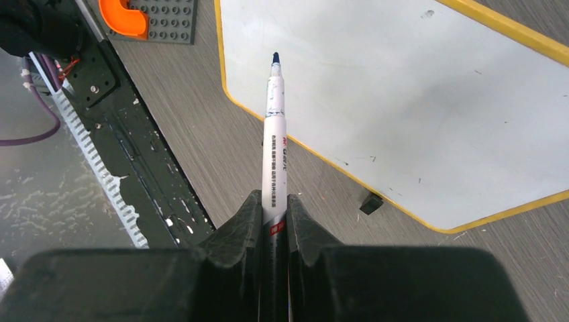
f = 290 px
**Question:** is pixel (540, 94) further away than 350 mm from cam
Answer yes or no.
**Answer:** no

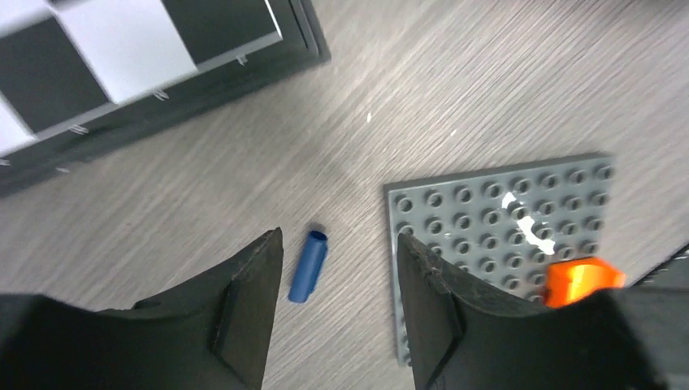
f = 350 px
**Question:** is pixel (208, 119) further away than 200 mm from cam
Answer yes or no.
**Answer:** no

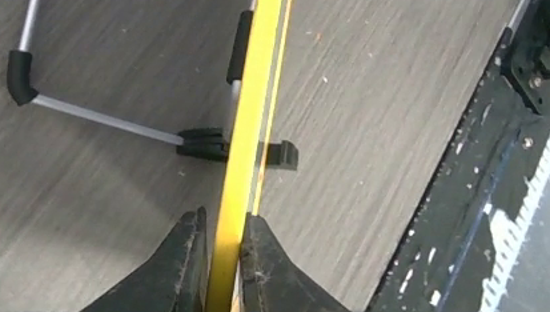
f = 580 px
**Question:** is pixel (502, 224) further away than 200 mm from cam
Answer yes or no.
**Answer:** yes

